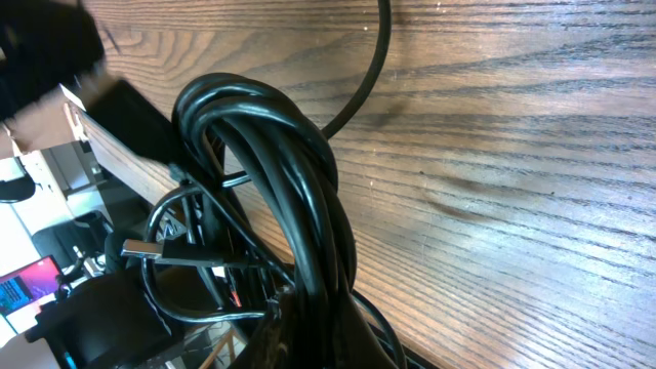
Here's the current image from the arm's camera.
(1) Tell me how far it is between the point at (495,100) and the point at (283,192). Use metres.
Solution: 0.101m
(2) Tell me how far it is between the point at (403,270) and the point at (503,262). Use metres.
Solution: 0.063m
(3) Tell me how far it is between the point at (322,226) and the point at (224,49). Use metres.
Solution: 0.206m
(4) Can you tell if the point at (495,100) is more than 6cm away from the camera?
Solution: Yes
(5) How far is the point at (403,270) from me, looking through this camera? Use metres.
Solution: 0.206m
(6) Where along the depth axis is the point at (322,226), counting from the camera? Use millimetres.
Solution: 80mm
